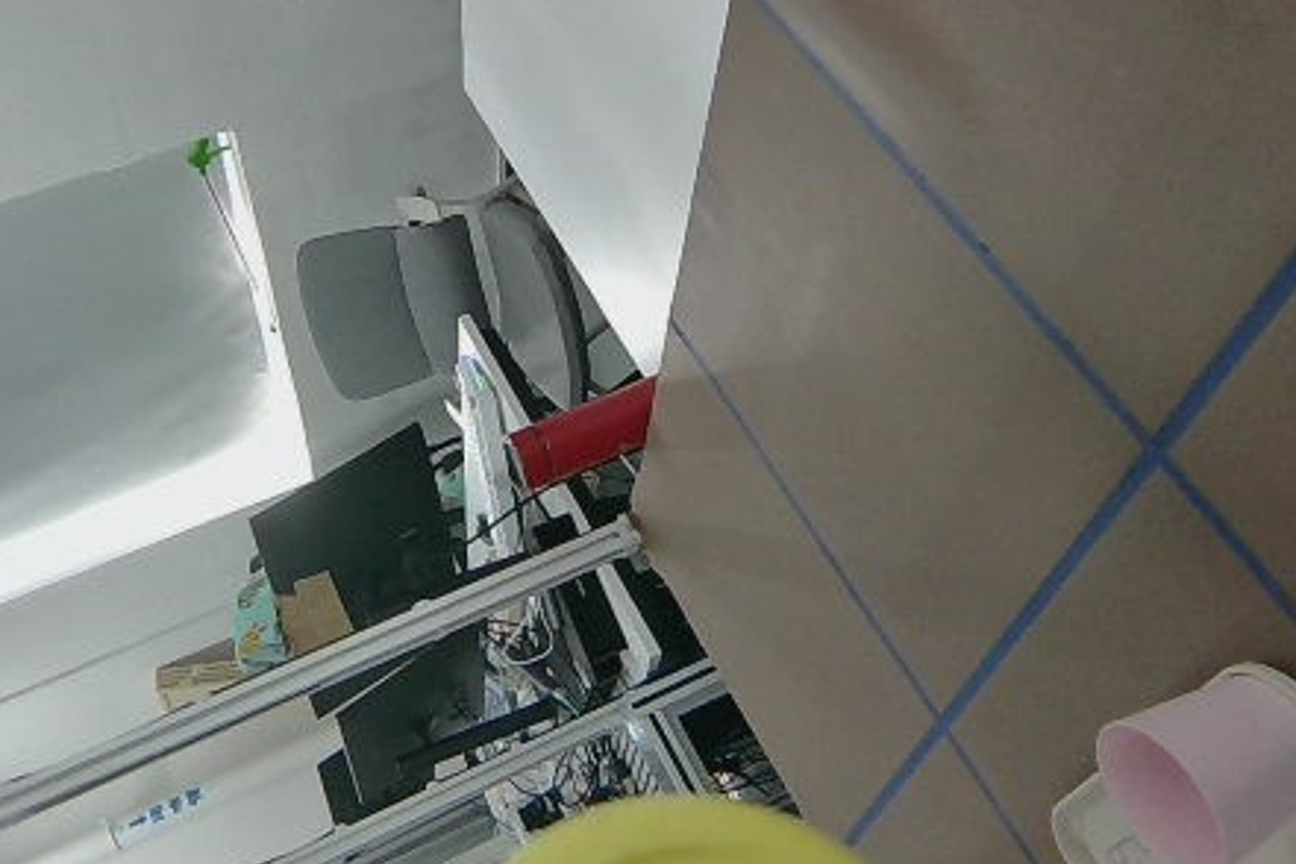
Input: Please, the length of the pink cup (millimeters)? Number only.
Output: 96
